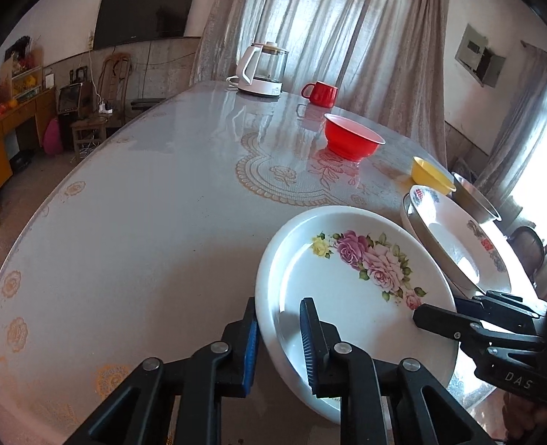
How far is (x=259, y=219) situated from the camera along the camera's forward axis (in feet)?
0.630

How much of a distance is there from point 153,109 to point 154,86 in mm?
1796

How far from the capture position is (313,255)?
16.0 cm

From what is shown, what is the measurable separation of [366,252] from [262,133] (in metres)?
0.265

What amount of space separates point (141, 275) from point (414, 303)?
0.203 m

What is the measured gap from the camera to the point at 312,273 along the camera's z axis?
15.2 cm

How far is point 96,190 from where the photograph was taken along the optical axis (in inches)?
6.79

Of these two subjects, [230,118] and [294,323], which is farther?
[230,118]

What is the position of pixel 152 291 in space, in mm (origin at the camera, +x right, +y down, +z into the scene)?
(-75, 41, 121)

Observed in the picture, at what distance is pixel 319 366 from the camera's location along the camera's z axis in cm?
6.6

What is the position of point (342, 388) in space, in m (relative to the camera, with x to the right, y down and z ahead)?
(0.023, 0.054, 0.058)

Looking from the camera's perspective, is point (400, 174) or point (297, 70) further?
point (297, 70)

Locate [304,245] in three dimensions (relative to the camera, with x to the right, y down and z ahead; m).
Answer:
(0.022, 0.016, 0.160)

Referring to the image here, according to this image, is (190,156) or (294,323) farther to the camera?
(190,156)

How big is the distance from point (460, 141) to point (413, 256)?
3004 millimetres

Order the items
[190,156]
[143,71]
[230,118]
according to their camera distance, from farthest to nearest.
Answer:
[143,71] > [230,118] > [190,156]

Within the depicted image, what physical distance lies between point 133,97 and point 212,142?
2.113m

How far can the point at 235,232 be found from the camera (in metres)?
0.175

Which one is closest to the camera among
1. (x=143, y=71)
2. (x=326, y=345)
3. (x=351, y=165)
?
(x=326, y=345)

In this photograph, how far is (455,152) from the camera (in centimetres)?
205.1

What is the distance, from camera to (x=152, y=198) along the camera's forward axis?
7.16 inches

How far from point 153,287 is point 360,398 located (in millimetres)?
126

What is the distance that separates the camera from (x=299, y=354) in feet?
0.356
